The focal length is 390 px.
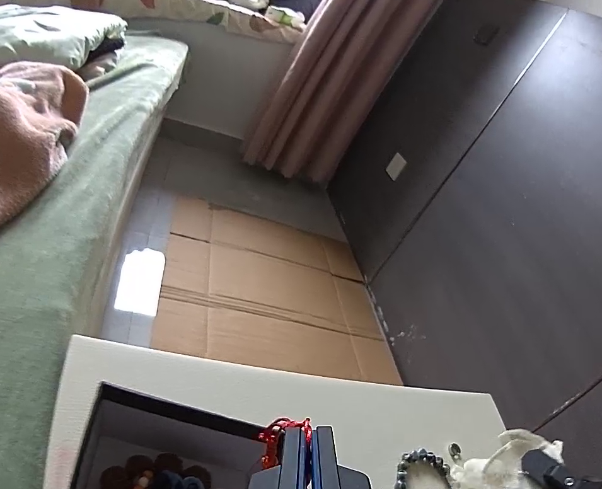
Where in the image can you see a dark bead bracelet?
[418, 484]

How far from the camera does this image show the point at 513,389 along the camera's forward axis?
2.288ft

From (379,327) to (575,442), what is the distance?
2.355 ft

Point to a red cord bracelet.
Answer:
(278, 433)

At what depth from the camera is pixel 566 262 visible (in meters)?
0.680

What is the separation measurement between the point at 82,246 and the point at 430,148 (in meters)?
1.144

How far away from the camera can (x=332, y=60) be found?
1.401 meters

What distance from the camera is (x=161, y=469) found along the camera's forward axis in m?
0.178

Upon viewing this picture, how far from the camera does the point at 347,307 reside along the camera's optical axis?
3.901 feet

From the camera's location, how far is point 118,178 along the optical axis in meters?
0.457

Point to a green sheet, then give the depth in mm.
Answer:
(7, 341), 204 mm

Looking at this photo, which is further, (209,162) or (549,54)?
(209,162)

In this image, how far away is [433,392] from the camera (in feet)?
1.172

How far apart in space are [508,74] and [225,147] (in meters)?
1.170

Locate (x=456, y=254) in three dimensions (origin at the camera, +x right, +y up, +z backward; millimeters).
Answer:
(415, -12, -990)

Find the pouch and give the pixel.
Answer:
(492, 484)

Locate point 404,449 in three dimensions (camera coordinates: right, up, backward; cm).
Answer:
(8.8, -16.8, -28.3)

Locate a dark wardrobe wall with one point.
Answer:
(584,183)

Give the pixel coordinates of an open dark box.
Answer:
(99,421)

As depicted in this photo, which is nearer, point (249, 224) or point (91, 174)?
point (91, 174)

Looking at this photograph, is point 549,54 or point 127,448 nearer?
point 127,448

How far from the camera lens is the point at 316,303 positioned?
113.5 centimetres

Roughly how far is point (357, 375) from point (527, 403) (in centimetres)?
45.1
